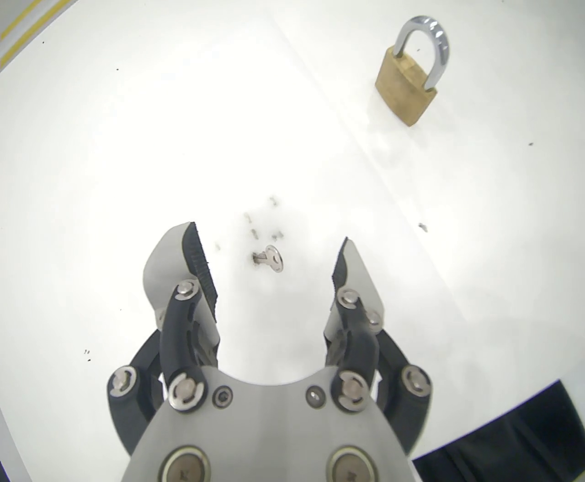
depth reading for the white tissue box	not in view
